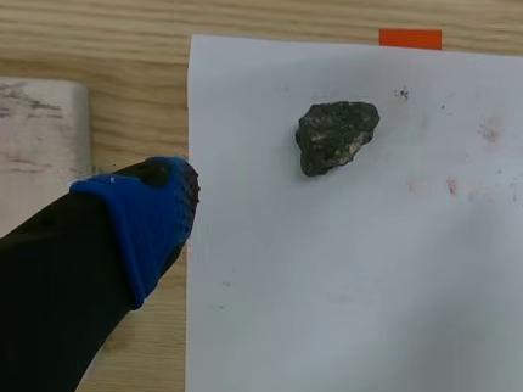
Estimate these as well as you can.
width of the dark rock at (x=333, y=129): 24 mm
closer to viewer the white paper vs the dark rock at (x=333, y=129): the dark rock
